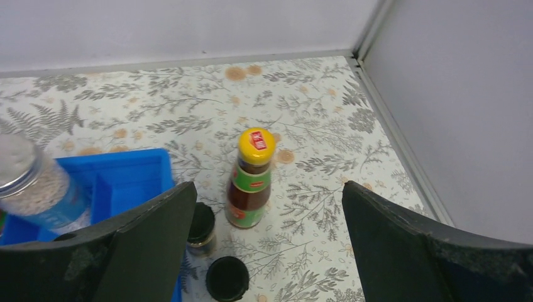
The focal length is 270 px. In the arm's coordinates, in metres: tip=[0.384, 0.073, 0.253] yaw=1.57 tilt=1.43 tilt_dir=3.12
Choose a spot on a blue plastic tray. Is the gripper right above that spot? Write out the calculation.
Blue plastic tray: at (124, 177)
Where the gripper would land: (246, 265)
Error right in the image: about -0.168 m
Error up in the image: about 0.099 m
Image right, in the arm's axes = (cos(yaw), sin(yaw)) = (cos(1.57), sin(1.57)) = (0.001, 1.000)
Image up, in the arm's axes = (-sin(yaw), cos(yaw)) = (-1.000, 0.001)
Move = error right * image right + error up * image up = -0.168 * (0.001, 1.000) + 0.099 * (-1.000, 0.001) = (-0.099, -0.168) m
Target = tip + move = (0.384, 0.073) + (-0.099, -0.168) = (0.285, -0.095) m
Distance to move = sqrt((-0.099)^2 + (-0.168)^2) = 0.195 m
Lined up (within 0.02 m)? 0.195 >= 0.02, so no
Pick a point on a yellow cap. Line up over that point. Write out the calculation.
Yellow cap: at (256, 139)
Where the gripper would land: (246, 265)
Error right in the image: about -0.004 m
Error up in the image: about 0.071 m
Image right, in the arm's axes = (cos(yaw), sin(yaw)) = (cos(1.57), sin(1.57)) = (0.001, 1.000)
Image up, in the arm's axes = (-sin(yaw), cos(yaw)) = (-1.000, 0.001)
Move = error right * image right + error up * image up = -0.004 * (0.001, 1.000) + 0.071 * (-1.000, 0.001) = (-0.071, -0.004) m
Target = tip + move = (0.384, 0.073) + (-0.071, -0.004) = (0.313, 0.069) m
Distance to move = sqrt((-0.071)^2 + (-0.004)^2) = 0.071 m
Lined up to begin with (within 0.02 m)? 0.071 >= 0.02, so no
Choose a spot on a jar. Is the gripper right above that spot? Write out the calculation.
Jar: at (249, 187)
Where the gripper would land: (246, 265)
Error right in the image: about -0.006 m
Error up in the image: about 0.052 m
Image right, in the arm's axes = (cos(yaw), sin(yaw)) = (cos(1.57), sin(1.57)) = (0.001, 1.000)
Image up, in the arm's axes = (-sin(yaw), cos(yaw)) = (-1.000, 0.001)
Move = error right * image right + error up * image up = -0.006 * (0.001, 1.000) + 0.052 * (-1.000, 0.001) = (-0.052, -0.006) m
Target = tip + move = (0.384, 0.073) + (-0.052, -0.006) = (0.332, 0.067) m
Distance to move = sqrt((-0.052)^2 + (-0.006)^2) = 0.052 m
Lined up (within 0.02 m)? 0.052 >= 0.02, so no
